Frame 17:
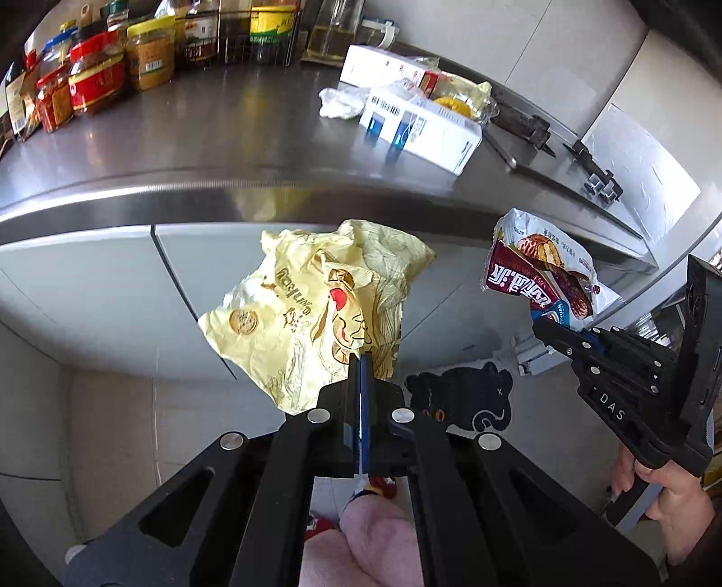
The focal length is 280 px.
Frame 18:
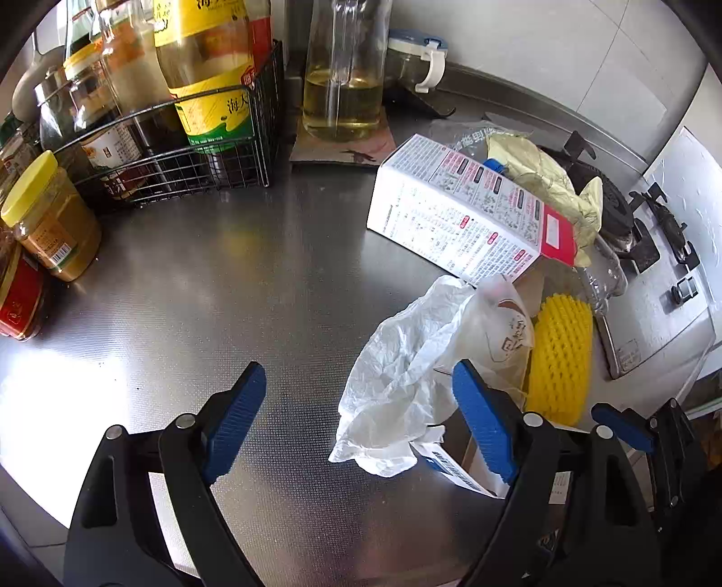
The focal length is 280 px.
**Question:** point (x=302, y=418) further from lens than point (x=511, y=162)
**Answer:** No

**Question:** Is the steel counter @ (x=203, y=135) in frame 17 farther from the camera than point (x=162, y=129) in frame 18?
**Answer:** Yes

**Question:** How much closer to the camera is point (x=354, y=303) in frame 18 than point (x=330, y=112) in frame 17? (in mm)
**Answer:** 47 mm

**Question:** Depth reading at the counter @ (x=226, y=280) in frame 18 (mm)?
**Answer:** 171 mm

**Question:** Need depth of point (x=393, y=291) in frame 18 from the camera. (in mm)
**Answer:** 181 mm

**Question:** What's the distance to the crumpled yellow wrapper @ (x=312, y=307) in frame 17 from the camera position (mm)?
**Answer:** 140 mm

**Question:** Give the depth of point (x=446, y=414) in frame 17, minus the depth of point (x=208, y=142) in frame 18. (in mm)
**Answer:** 770 mm

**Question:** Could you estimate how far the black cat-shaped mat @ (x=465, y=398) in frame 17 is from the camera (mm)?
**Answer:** 982 mm

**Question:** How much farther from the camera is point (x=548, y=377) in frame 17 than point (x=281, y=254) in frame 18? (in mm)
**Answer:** 961 mm

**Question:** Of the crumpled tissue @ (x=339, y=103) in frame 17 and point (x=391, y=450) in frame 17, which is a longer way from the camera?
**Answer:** The crumpled tissue @ (x=339, y=103) in frame 17

